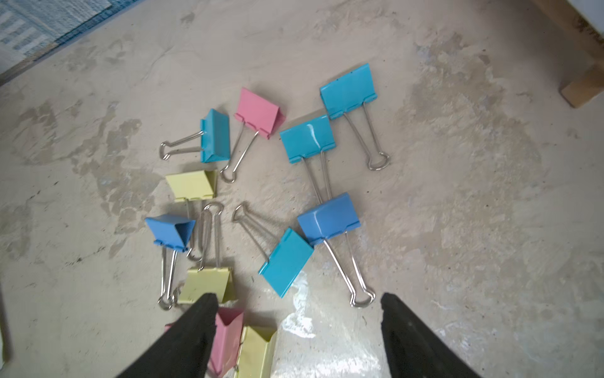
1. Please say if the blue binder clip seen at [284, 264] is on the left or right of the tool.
left
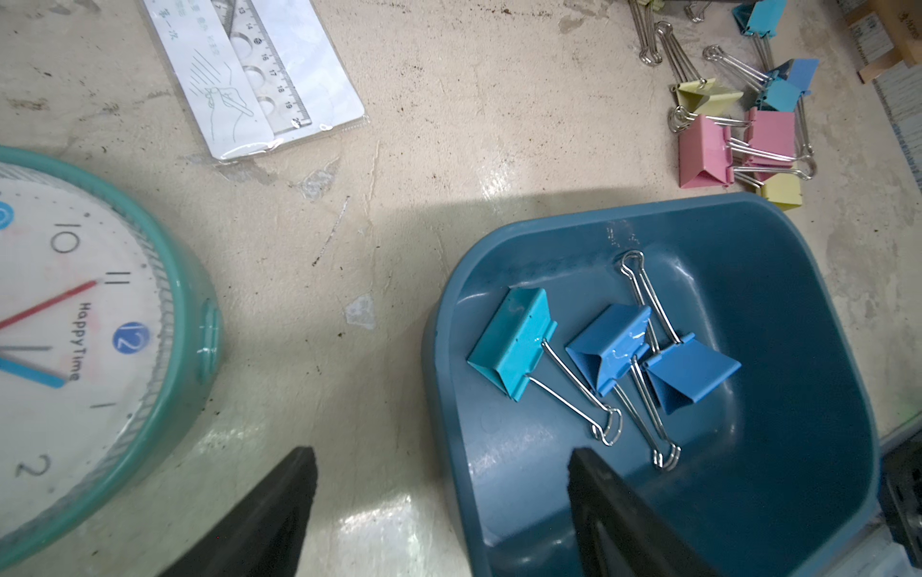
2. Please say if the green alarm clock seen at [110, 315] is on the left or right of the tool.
left
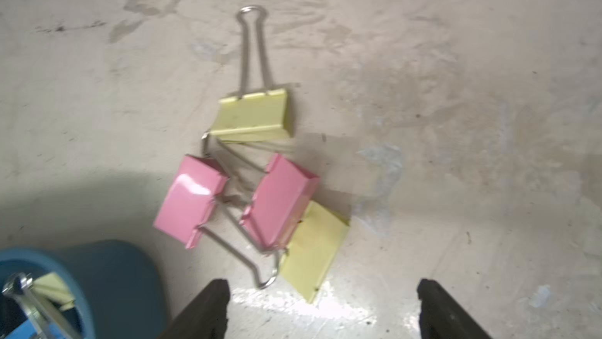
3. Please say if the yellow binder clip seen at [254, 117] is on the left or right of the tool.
left
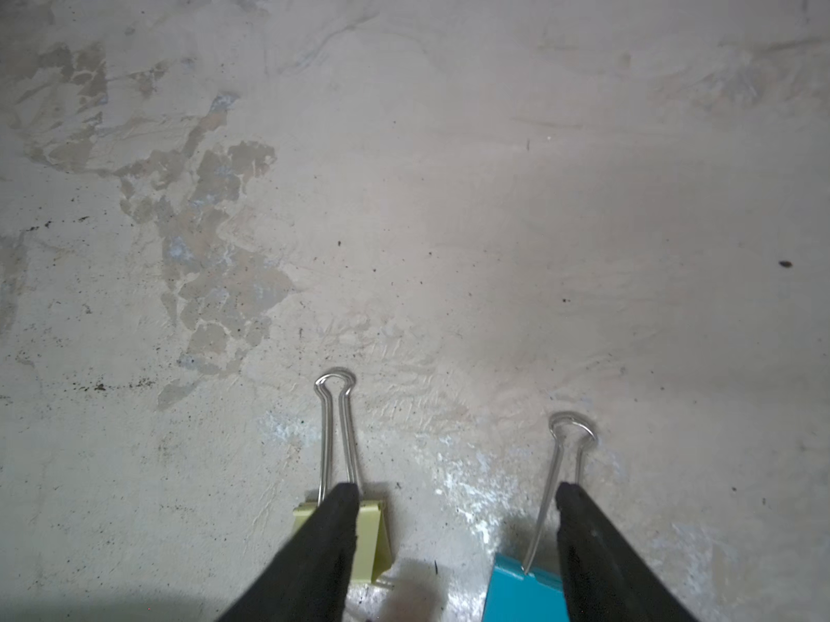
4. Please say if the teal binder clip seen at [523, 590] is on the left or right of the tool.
right
